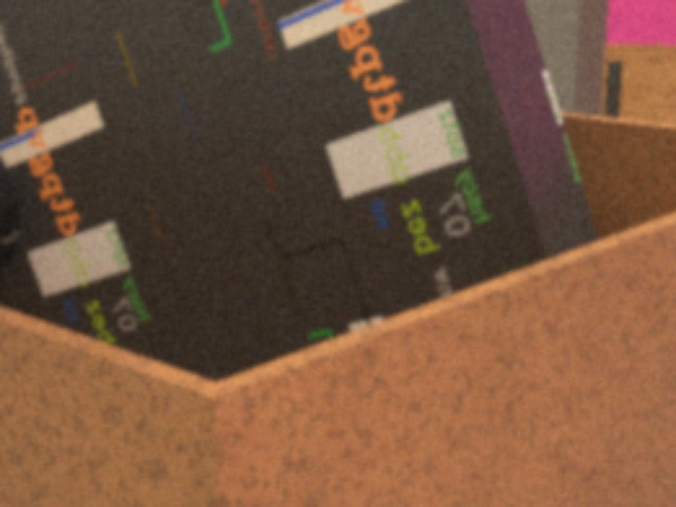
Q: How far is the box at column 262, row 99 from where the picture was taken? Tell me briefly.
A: The camera is 17.3 inches from the box at column 262, row 99.
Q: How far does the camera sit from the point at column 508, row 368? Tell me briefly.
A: 10.5 inches or so.
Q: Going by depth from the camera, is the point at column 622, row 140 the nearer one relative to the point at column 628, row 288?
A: no
